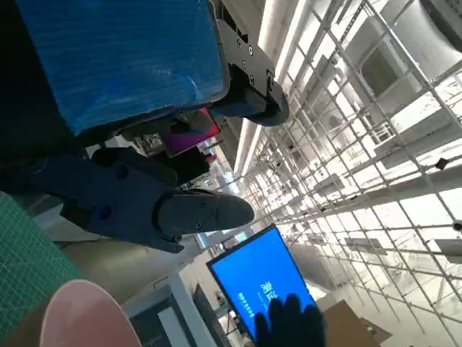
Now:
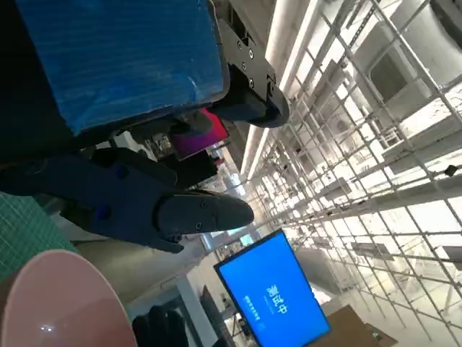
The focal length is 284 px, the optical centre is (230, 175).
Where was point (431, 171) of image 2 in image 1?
[422, 165]
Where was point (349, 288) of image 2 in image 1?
[344, 284]
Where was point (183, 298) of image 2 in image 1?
[176, 297]
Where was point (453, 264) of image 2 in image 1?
[445, 257]
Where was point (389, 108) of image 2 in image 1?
[380, 103]
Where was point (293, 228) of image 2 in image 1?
[287, 225]
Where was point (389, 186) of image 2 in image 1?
[381, 181]
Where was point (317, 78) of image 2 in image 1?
[308, 74]
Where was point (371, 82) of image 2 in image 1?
[362, 78]
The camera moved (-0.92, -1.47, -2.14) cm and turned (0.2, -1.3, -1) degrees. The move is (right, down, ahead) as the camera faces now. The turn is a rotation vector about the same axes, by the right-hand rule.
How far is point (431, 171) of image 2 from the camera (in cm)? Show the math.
Same point in image 1: (422, 165)
Lens distortion: small
Corrected for the turn = (422, 165) rotated by (-0.2, 1.3, 1) degrees = (432, 169)
Shift in y = 169 − 171 = -2 px, too small to triangulate
Estimated depth ≈ 255.8 cm
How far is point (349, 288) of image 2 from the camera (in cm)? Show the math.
Same point in image 1: (344, 284)
Lens distortion: small
Corrected for the turn = (344, 284) rotated by (-0.2, 1.3, 1) degrees = (350, 288)
Shift in x = 350 − 349 = 1 px, too small to triangulate
Estimated depth ≈ 487.8 cm
